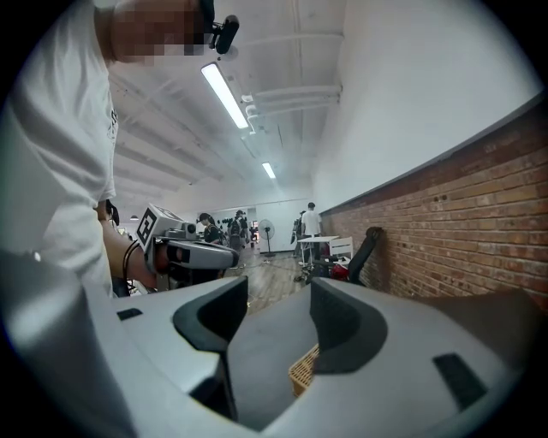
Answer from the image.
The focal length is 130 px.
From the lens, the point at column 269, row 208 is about 483 centimeters away.
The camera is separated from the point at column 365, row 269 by 162 centimeters.
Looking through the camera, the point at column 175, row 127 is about 176 centimeters away.
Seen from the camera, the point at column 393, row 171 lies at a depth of 77 centimeters.
